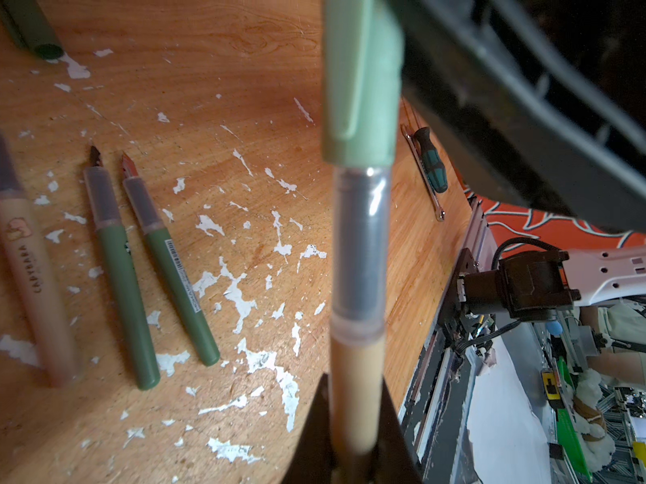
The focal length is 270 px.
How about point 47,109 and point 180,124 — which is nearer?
point 47,109

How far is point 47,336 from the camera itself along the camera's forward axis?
13.1 centimetres

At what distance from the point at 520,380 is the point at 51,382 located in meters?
0.71

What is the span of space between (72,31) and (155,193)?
96 millimetres

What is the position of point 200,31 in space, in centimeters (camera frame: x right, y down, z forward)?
(-9.7, -15.9, 22.3)

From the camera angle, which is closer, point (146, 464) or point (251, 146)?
point (146, 464)

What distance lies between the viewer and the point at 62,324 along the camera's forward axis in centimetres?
13.5

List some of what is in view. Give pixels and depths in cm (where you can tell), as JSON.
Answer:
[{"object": "tabletop", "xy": [245, 63], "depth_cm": 24.7}, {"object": "pen", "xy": [357, 259]}]

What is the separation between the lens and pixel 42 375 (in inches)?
5.20

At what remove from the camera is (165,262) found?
16.3 cm

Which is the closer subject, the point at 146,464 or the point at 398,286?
the point at 146,464

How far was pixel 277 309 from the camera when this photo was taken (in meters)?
0.21

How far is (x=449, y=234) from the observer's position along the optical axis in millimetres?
469

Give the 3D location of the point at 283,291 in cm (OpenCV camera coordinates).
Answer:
(-3.0, 3.6, 22.0)

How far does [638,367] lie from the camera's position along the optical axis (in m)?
0.99

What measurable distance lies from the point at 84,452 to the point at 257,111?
230 mm

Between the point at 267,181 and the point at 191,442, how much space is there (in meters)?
0.17

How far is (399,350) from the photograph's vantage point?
11.90 inches
